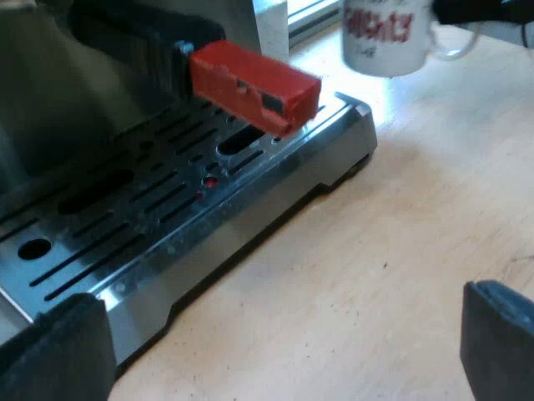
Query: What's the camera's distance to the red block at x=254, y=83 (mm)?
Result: I'd estimate 167 millimeters.
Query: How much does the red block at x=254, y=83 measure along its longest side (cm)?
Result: I'd say 5.0 centimeters.
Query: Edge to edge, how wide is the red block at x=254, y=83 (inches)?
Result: roughly 0.9 inches
